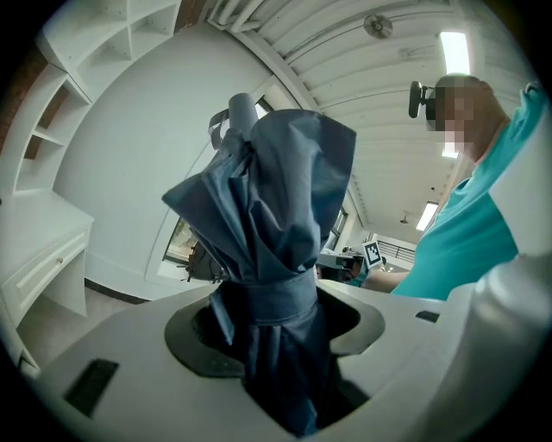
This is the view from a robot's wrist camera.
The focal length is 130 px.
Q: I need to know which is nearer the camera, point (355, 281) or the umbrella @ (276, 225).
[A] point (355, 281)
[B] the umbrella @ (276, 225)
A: B
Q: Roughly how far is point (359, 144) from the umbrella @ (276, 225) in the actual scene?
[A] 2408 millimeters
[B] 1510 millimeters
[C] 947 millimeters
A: A
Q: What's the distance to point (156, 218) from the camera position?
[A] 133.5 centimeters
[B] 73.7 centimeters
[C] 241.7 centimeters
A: B
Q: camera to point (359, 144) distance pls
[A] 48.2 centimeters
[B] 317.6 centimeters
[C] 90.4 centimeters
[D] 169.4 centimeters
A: D
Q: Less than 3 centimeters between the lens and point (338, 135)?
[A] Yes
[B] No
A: B
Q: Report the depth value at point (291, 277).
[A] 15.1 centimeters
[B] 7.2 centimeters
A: B
